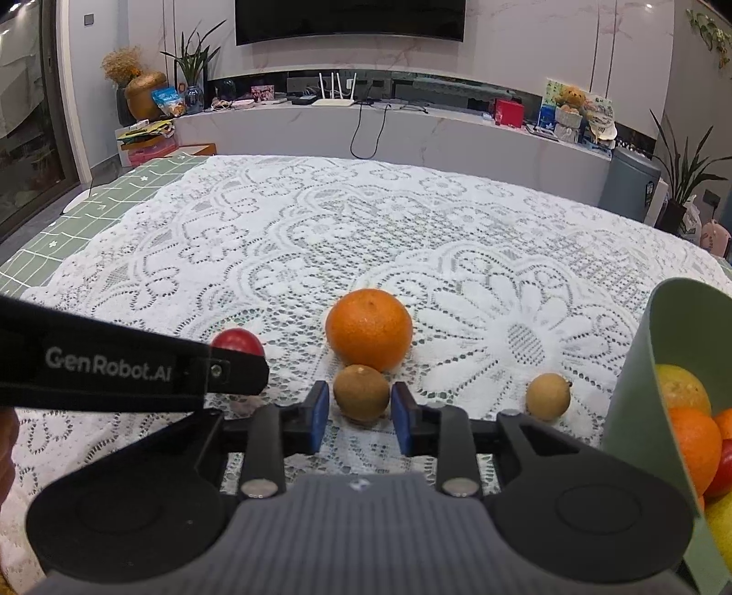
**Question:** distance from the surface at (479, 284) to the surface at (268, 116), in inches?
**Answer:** 67 in

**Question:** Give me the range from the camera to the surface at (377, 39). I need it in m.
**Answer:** 1.34 m

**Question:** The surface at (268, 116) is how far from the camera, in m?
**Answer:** 1.52 m

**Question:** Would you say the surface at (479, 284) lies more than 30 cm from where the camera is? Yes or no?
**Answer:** no

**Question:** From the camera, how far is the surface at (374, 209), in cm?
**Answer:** 34 cm

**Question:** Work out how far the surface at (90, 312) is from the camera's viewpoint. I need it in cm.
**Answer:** 22 cm

